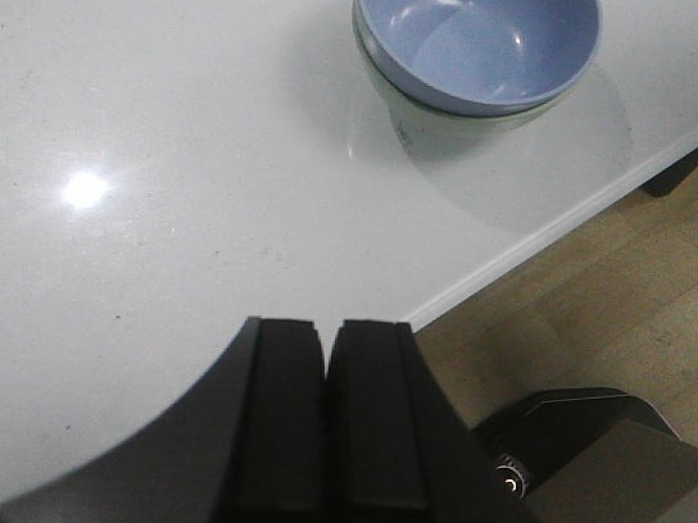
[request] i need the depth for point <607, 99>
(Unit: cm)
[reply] 38.1
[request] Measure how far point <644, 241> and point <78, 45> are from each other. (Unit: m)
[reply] 1.093
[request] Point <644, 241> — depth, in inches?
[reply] 47.2
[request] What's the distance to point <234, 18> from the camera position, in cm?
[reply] 39.3
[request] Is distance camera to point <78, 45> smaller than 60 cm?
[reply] yes
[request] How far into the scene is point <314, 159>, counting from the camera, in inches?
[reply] 14.3
